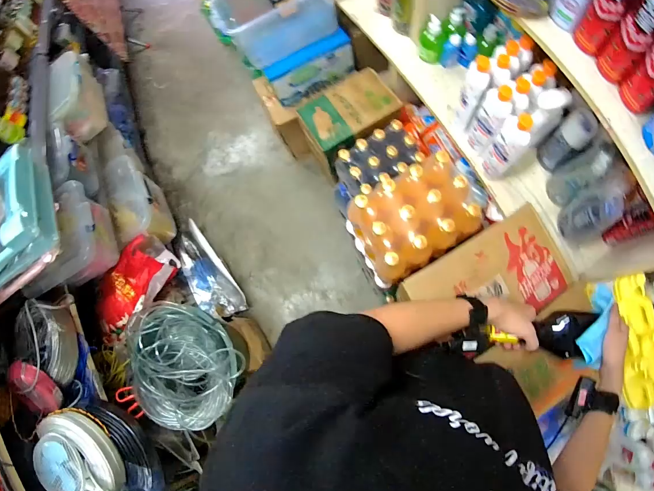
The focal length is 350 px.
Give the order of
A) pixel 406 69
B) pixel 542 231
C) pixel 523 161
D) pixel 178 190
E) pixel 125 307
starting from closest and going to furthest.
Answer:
pixel 542 231
pixel 523 161
pixel 406 69
pixel 125 307
pixel 178 190

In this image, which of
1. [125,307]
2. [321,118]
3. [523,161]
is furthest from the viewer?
[125,307]

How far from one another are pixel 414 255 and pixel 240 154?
108.2 cm

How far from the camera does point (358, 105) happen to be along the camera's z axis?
1.017 m

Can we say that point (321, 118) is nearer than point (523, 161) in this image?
No

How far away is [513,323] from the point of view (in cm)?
50.8

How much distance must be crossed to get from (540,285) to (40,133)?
1416 mm

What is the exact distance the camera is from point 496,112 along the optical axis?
1.996 ft

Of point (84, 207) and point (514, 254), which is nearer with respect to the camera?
point (514, 254)

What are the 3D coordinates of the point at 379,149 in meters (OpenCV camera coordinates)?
(0.151, -0.268, 0.964)

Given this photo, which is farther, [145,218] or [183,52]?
[183,52]

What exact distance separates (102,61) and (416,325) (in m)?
2.671

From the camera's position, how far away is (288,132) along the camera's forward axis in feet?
4.345

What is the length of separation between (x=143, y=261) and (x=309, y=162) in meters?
0.779

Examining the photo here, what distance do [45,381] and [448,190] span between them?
1.164m

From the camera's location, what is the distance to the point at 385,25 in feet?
2.807

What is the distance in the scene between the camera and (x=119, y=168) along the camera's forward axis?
1220 millimetres

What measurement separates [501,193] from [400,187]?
24.8 centimetres

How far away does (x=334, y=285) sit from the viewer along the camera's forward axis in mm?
1416

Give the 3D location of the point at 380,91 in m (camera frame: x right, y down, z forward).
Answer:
(0.175, -0.482, 1.036)

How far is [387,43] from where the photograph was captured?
83.8 cm

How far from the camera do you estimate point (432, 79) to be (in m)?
0.826

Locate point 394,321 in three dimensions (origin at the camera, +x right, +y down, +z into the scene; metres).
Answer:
(0.093, 0.104, 0.470)
